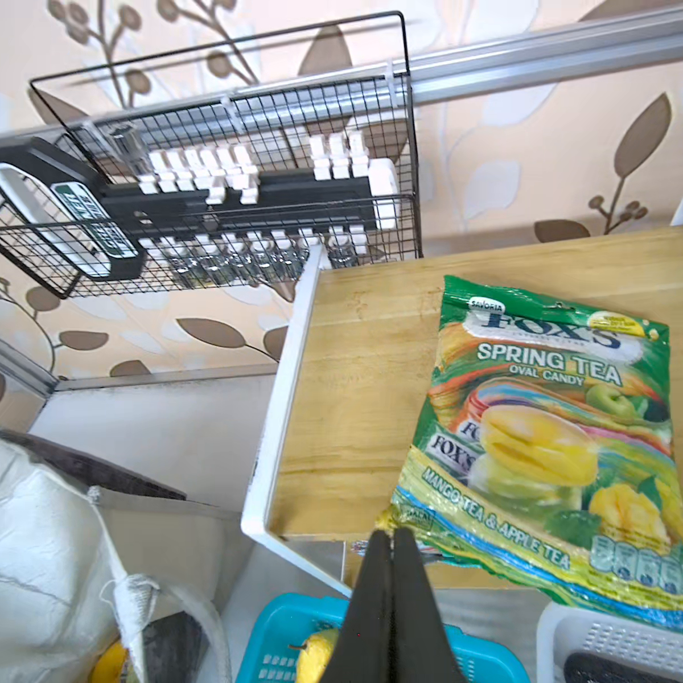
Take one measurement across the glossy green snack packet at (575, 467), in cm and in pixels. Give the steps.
Actual size ≈ 14.5 cm
Edge pixels: (545, 591), (613, 312)
Size in pixels = √((613 - 545)² + (591 - 312)²) = 287 px
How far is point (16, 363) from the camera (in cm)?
74.9
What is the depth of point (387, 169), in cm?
28.0
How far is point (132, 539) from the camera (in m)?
0.314
